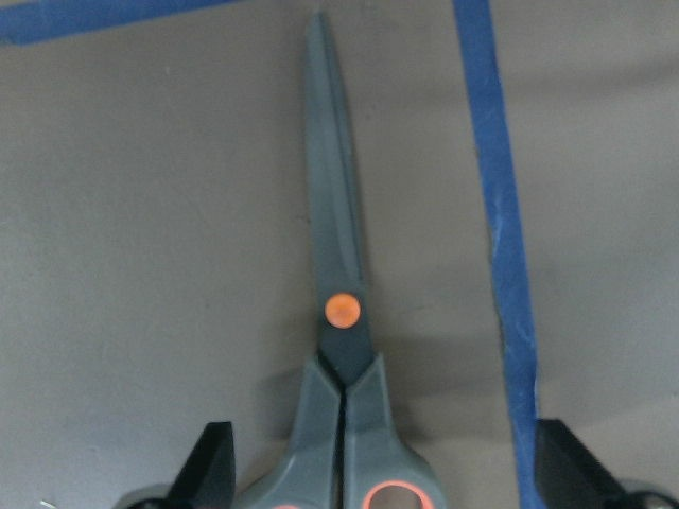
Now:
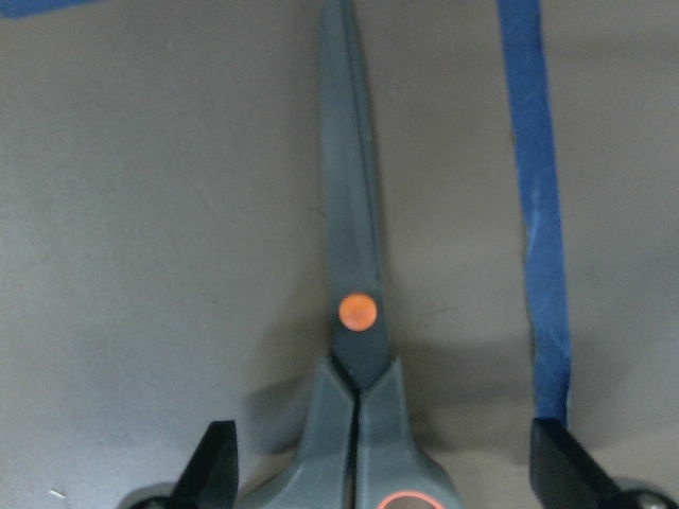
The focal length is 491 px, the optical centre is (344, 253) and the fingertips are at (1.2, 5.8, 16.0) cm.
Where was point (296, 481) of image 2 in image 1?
[287, 475]
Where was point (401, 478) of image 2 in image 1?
[386, 469]
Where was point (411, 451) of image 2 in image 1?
[394, 442]
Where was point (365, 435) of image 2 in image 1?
[352, 428]
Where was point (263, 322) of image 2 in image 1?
[254, 323]
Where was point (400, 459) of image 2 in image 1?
[385, 450]
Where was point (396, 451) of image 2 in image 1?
[381, 442]
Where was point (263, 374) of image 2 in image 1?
[255, 372]
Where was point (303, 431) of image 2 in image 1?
[294, 425]
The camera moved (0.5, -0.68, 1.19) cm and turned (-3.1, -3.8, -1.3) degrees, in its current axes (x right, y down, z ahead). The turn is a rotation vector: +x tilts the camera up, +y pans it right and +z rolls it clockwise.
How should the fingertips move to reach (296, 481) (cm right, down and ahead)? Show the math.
Match in image 1: (287, 475)
Lens distortion: small
With the camera's turn undone = (287, 475) rotated by (3.1, 3.8, 1.3) degrees = (316, 442)
Parallax in y = 442 − 481 = -39 px
Pixels from centre = 442 − 253 = 189 px
Depth = (focal length × move down − pixels from centre × move ahead) / parallax = (491 × (-0.68) − 189 × 1.19) / (-39) = (-333.88 − 224.91) / (-39) = -558.79 / (-39) = 14.3 cm
Right of the camera = (x − centre x) × depth / focal length = (296 − 344) × 14.3 / 491 = -1.4 cm
Down from the camera = (y − centre y) × depth / focal length = (481 − 253) × 14.3 / 491 = 6.6 cm
From the fingertips = (right, down, depth) − fingertips = (-1.4, 6.6, 14.3) − (1.2, 5.8, 16.0) = (-2.6, 0.8, -1.7) cm
Would the fingertips close on that exact spot? maybe
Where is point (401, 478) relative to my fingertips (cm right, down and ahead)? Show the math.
Match in image 1: (386, 469)
Lens distortion: small
With the camera's turn undone = (386, 469) rotated by (3.1, 3.8, 1.3) degrees = (413, 441)
Parallax in y = 441 − 478 = -37 px
Pixels from centre = 441 − 253 = 188 px
Depth = (focal length × move down − pixels from centre × move ahead) / parallax = (491 × (-0.68) − 188 × 1.19) / (-37) = (-333.88 − 223.72) / (-37) = -557.6 / (-37) = 15.1 cm
Right of the camera = (x − centre x) × depth / focal length = (401 − 344) × 15.1 / 491 = 1.8 cm
Down from the camera = (y − centre y) × depth / focal length = (478 − 253) × 15.1 / 491 = 6.9 cm
From the fingertips = (right, down, depth) − fingertips = (1.8, 6.9, 15.1) − (1.2, 5.8, 16.0) = (0.6, 1.1, -0.9) cm
Would the fingertips close on that exact spot? yes
